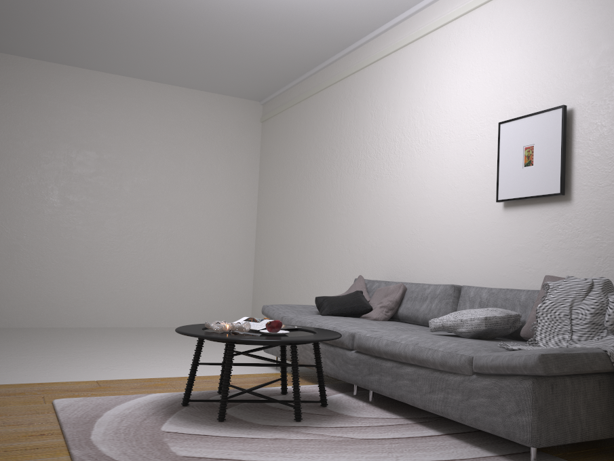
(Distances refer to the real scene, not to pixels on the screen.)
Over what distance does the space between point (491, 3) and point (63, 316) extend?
5932 mm

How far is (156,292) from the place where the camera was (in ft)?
26.0

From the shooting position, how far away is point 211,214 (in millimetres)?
8309

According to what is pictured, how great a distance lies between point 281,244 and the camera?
25.4ft

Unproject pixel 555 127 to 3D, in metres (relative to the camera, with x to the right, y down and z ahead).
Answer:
(1.60, -0.66, 3.79)

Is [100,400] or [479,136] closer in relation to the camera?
[100,400]

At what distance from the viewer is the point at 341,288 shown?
6.26 meters

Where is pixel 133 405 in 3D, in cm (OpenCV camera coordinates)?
(-95, 96, 335)

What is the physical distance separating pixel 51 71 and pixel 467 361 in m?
6.61

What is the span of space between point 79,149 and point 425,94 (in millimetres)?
4543

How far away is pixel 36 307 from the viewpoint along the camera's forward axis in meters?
7.32

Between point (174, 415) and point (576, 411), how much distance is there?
77.4 inches

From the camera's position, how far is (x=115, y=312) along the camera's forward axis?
7712 millimetres

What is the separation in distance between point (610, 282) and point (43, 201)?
6478mm

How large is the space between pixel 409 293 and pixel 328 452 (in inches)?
85.2

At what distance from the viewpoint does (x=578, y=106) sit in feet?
12.2

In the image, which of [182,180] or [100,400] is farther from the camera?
[182,180]

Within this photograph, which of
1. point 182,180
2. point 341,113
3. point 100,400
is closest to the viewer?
point 100,400

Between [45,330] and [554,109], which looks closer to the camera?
[554,109]

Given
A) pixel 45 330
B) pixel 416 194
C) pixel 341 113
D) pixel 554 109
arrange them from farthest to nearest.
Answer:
1. pixel 45 330
2. pixel 341 113
3. pixel 416 194
4. pixel 554 109

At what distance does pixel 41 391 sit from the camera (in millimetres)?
3688

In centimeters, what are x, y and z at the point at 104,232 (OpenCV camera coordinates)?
(-254, 3, 769)

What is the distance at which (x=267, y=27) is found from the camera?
19.8ft
